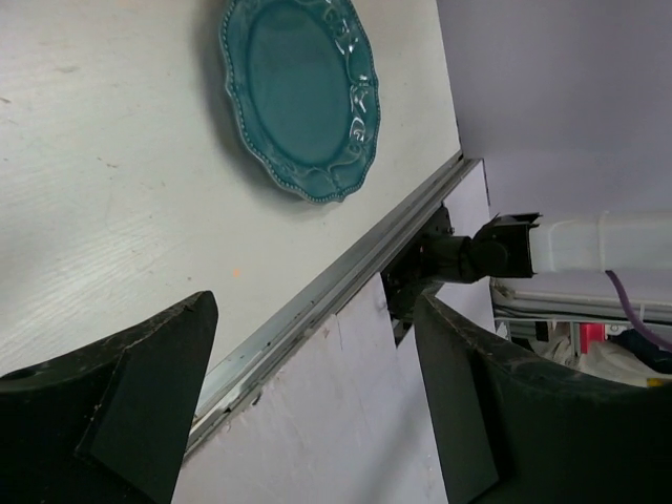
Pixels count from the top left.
### In this picture, the small blue shell-shaped plate seen at (301,81) is left of the gripper or right?
left

### Would the hand remain short of the small blue shell-shaped plate seen at (301,81) following a 14in forward move along its axis?
no

